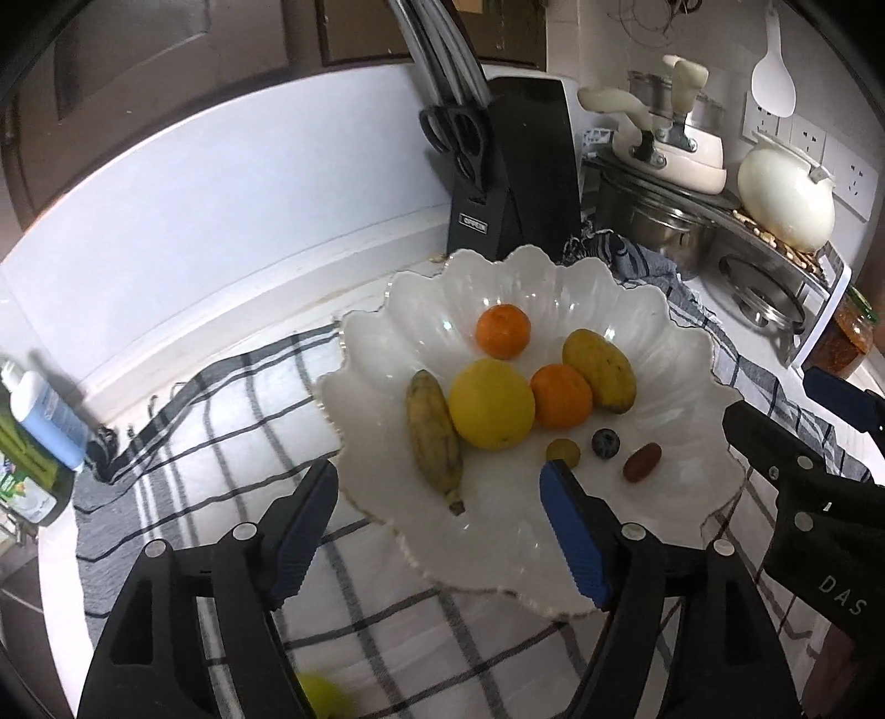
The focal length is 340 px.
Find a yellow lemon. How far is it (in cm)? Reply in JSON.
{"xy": [491, 404], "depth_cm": 20.2}
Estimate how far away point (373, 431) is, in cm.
21.0
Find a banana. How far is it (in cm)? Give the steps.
Position in the image: (435, 440)
Edges: (411, 448), (459, 439)
Apparent size = √((459 − 411)² + (448 − 439)²) = 49 px
Actual size ≈ 3.1 cm
Distance from the camera = focal length × actual size ÷ apparent size = 340 × 3.1 ÷ 49 = 21.5 cm
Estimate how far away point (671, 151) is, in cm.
27.1
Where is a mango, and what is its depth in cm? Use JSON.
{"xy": [600, 369], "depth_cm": 23.1}
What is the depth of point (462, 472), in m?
0.216
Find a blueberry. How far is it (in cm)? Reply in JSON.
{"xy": [604, 443], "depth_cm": 21.3}
